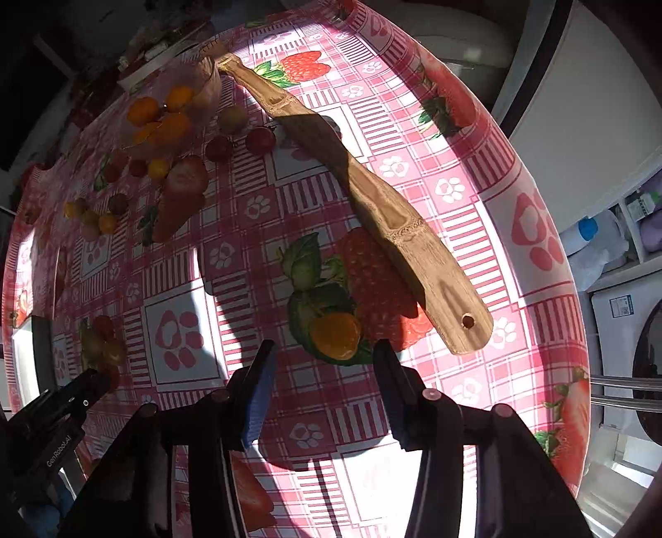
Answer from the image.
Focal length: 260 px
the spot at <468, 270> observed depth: 13.2 cm
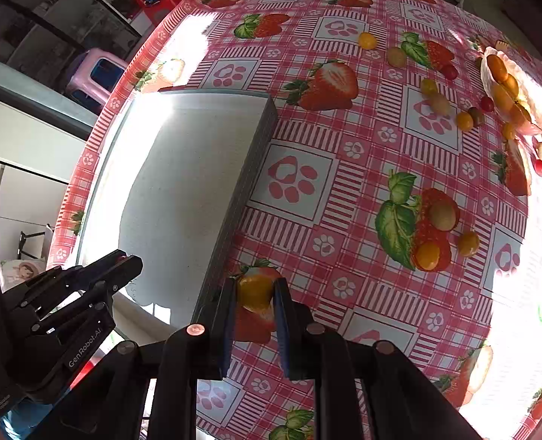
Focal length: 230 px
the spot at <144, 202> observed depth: 24.8 cm
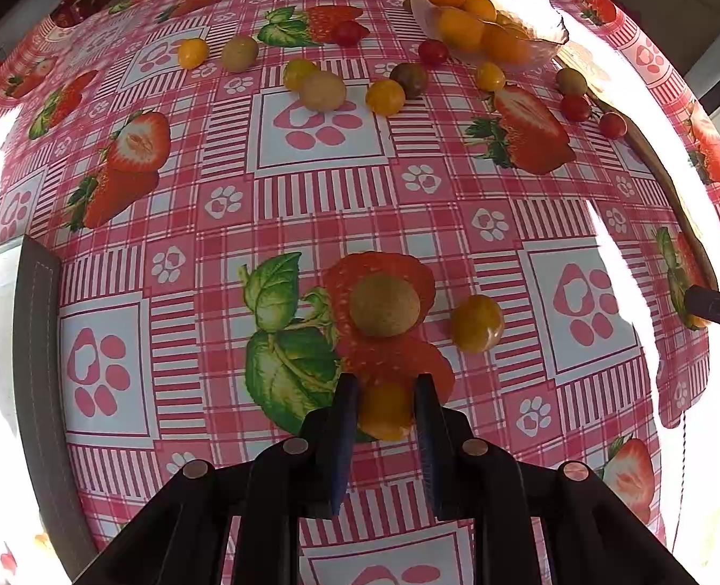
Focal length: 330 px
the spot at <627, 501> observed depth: 11.1 cm
